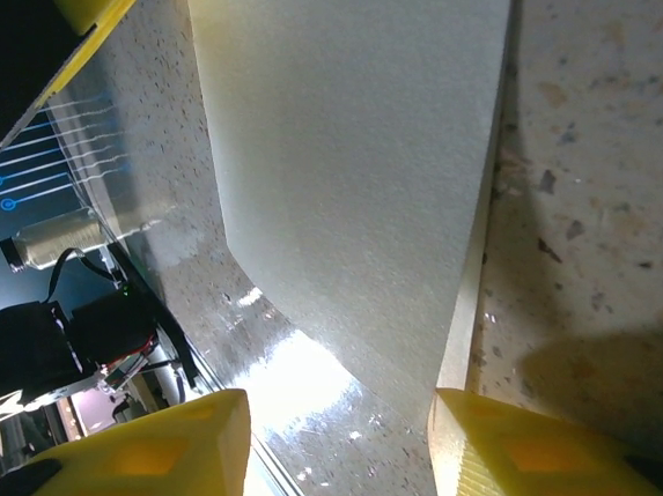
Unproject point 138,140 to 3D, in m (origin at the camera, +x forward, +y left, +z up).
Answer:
(0.230, 0.099, 0.055)

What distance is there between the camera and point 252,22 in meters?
0.099

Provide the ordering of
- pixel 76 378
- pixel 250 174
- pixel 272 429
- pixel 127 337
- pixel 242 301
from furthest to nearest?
pixel 127 337 → pixel 76 378 → pixel 272 429 → pixel 242 301 → pixel 250 174

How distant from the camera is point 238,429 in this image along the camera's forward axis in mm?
86

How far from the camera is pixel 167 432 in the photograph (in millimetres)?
73

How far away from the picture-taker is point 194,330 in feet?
1.076

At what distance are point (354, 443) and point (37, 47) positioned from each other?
0.145 metres

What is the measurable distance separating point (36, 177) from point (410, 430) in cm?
68.8

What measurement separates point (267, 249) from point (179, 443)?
83mm

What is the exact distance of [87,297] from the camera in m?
0.741

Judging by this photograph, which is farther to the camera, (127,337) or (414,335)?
(127,337)

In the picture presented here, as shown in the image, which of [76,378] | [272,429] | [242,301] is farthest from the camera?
[76,378]

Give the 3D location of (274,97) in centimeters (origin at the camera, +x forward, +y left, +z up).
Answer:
(10.5, 1.3, 3.5)

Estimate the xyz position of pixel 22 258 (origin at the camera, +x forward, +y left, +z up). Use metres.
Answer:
(0.523, 0.360, -0.012)

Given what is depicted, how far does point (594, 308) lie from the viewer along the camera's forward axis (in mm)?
61

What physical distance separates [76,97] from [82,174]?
0.198 metres

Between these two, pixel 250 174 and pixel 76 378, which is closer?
pixel 250 174

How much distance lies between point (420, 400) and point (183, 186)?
140 mm

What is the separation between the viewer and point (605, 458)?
63mm

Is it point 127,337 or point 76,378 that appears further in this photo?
point 127,337

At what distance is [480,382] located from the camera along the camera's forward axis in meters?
0.088

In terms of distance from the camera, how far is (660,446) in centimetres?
6.2

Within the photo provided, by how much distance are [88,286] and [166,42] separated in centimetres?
69.6
